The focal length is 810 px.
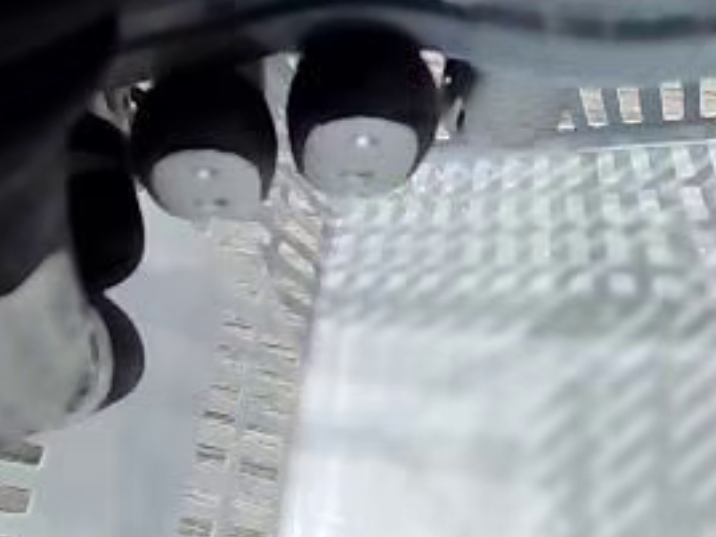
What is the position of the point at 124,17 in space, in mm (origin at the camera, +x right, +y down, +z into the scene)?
(-22, -24, 73)

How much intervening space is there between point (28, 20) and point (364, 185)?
0.168 ft

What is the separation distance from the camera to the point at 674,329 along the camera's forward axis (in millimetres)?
320

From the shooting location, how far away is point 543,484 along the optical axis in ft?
1.024

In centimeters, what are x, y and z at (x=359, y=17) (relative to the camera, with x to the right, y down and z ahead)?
(0.0, -2.4, 7.9)

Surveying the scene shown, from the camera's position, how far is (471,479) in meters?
0.318

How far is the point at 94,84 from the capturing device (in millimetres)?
65

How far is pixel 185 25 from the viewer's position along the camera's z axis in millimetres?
80

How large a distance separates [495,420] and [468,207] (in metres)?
0.090

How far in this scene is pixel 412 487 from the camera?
12.67 inches

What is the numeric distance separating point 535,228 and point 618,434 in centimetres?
8.4

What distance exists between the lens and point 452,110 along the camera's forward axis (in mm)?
103

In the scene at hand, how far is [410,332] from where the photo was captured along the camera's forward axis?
34.3 centimetres

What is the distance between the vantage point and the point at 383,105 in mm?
82

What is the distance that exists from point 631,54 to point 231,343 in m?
0.228

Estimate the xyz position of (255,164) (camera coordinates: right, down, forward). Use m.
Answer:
(-0.012, -0.012, 0.092)
